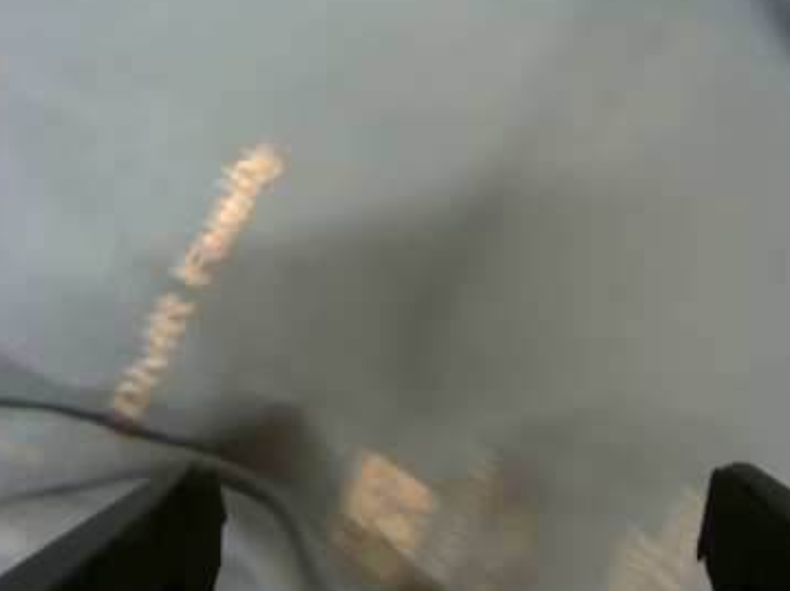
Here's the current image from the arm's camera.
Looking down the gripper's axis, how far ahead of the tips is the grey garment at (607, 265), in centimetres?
7.8 cm
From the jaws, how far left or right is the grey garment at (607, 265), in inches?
right by 1.3 in
